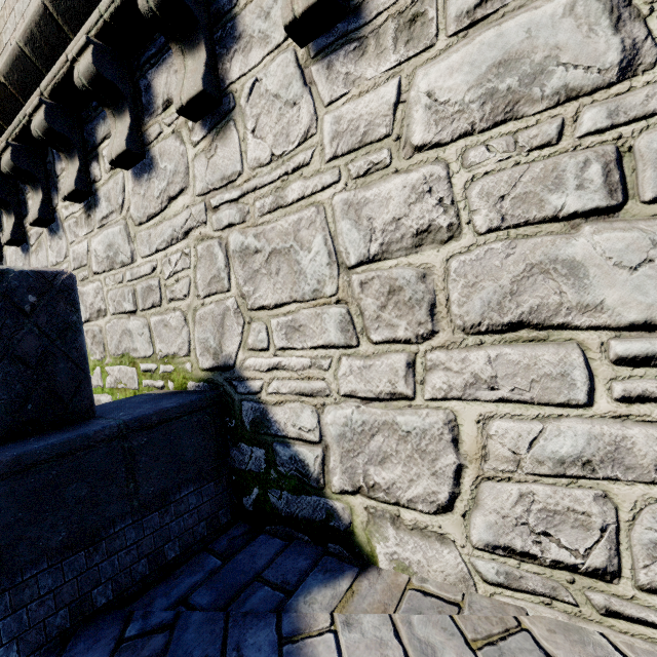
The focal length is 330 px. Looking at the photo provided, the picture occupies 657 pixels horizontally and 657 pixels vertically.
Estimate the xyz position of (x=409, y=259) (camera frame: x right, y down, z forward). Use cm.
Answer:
(42, -36, 170)

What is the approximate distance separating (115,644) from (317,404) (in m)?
1.58

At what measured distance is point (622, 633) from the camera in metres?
1.37

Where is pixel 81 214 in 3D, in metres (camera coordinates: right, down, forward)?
(-2.67, -1.24, 3.55)

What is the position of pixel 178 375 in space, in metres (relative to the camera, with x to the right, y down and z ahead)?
(-1.32, 0.41, 2.87)

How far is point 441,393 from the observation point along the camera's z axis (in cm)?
167

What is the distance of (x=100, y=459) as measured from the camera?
6.08 ft

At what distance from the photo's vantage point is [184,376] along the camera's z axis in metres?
2.83

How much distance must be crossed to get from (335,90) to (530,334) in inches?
64.7

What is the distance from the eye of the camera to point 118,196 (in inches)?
123

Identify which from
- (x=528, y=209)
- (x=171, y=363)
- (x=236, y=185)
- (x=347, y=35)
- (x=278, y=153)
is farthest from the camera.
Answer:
(x=171, y=363)

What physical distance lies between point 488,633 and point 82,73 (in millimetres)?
4499

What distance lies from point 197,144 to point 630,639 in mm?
3653

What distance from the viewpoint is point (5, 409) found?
5.95ft

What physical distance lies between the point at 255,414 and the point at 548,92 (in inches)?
94.1

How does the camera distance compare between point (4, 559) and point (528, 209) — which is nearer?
point (528, 209)

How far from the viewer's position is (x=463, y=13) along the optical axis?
147 centimetres

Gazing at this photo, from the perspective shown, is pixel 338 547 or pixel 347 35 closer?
pixel 347 35

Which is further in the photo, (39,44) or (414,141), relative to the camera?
(39,44)

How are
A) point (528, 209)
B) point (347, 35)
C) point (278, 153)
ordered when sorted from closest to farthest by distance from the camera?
1. point (528, 209)
2. point (347, 35)
3. point (278, 153)

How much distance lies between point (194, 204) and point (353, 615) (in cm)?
282

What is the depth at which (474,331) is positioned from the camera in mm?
1564

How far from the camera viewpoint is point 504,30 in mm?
1395
